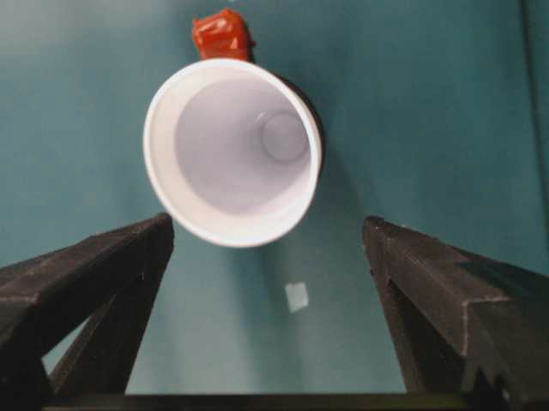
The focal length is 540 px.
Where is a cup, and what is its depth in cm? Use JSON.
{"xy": [233, 147], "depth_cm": 28.1}
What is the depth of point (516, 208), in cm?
31.7
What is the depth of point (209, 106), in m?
0.25
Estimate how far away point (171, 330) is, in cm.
34.3
